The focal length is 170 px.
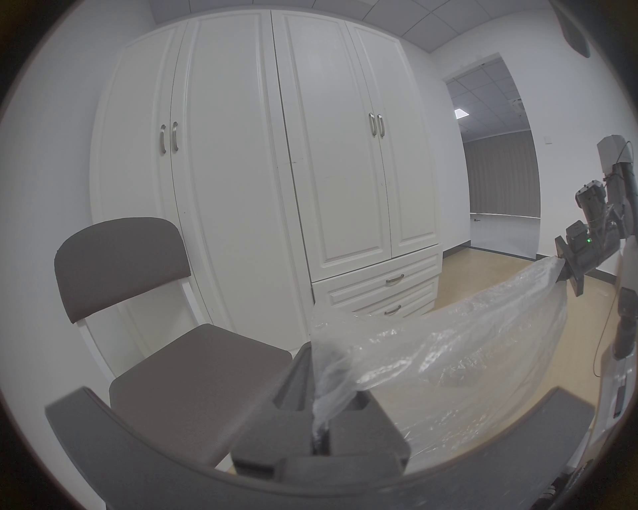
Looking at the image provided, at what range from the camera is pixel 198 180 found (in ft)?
1.489

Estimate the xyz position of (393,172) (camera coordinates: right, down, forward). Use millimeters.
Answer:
(330, -369, 685)

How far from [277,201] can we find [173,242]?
0.353m

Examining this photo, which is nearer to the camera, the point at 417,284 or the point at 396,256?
the point at 396,256

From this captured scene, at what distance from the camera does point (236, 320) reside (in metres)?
0.581

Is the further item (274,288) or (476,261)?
(476,261)

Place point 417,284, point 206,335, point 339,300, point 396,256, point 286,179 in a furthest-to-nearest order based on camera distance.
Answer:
point 417,284 → point 396,256 → point 339,300 → point 286,179 → point 206,335

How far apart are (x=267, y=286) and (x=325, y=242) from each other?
0.264m

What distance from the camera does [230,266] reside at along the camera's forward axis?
0.541 metres

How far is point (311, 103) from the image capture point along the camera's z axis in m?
0.512

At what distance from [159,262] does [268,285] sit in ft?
1.170

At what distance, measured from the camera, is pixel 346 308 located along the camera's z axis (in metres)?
0.717

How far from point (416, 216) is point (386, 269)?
312 millimetres

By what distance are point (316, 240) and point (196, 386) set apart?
1.786 feet

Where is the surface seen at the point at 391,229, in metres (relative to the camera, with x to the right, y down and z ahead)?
(0.328, -0.119, 0.735)

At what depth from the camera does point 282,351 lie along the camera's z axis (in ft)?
1.104

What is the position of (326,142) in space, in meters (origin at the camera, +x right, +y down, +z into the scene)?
(0.028, -0.418, 0.564)

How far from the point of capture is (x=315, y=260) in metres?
0.639

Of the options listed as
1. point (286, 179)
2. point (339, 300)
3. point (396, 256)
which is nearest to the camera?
point (286, 179)

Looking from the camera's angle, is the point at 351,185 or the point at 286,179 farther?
the point at 351,185

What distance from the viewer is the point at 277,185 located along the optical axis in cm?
54.3

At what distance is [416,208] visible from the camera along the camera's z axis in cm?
76.7

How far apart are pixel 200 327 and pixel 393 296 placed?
821 mm
